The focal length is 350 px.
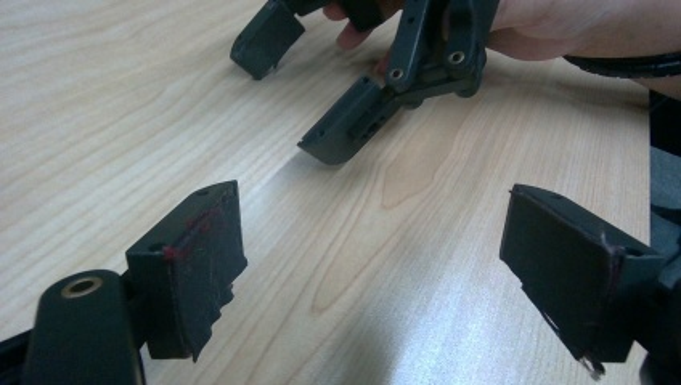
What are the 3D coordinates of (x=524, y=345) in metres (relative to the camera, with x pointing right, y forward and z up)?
(0.072, 0.136, -0.060)

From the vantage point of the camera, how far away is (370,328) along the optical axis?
13.0 cm

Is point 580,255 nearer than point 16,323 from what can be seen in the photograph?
Yes

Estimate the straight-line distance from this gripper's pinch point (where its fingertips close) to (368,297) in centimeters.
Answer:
4.1

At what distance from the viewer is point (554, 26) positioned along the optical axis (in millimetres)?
188

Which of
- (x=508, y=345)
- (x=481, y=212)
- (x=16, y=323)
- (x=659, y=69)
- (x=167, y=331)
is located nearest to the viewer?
(x=167, y=331)

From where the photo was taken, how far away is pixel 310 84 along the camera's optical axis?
0.692ft

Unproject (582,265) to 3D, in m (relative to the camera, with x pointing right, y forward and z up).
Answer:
(0.049, 0.070, -0.015)

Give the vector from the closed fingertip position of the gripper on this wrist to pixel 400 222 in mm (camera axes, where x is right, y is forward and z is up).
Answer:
(18, 48, -6)

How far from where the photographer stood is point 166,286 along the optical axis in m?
0.063

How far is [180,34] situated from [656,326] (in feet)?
0.824

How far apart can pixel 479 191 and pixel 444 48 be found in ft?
0.249

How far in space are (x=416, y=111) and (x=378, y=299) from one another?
124mm

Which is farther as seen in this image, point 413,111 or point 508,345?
point 413,111

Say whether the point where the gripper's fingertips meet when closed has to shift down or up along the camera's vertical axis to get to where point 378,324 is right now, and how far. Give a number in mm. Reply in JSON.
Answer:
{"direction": "down", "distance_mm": 42}

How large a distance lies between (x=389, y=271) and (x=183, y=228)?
95 mm

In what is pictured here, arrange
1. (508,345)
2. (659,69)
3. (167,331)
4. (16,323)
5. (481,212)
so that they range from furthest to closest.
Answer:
1. (659,69)
2. (481,212)
3. (508,345)
4. (16,323)
5. (167,331)

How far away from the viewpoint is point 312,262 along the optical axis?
0.465 ft

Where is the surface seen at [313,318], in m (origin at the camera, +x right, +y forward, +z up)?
(-0.010, 0.128, -0.046)

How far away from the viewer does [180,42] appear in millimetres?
212

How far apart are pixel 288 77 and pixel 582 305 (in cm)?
18.6

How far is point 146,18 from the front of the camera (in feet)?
0.720

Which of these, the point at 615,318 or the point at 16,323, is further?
the point at 16,323

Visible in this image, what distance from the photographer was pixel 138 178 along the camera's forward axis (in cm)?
14.9

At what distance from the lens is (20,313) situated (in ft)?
0.366

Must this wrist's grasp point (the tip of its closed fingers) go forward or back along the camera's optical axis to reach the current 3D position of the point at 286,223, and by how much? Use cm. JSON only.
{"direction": "forward", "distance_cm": 3.6}

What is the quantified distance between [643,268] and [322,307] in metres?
0.097
